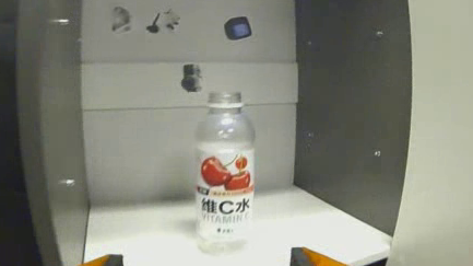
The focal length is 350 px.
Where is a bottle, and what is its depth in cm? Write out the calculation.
Pixel: (223, 186)
Edges: (196, 172), (255, 172)
Apparent size = 255 - 196 = 59 px
Real size ≈ 6.1 cm
Depth = focal length · real size / apparent size = 350 · 6.1 / 59 = 36.2 cm
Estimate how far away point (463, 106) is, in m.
0.257
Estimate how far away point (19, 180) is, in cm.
63.8
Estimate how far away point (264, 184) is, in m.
0.577
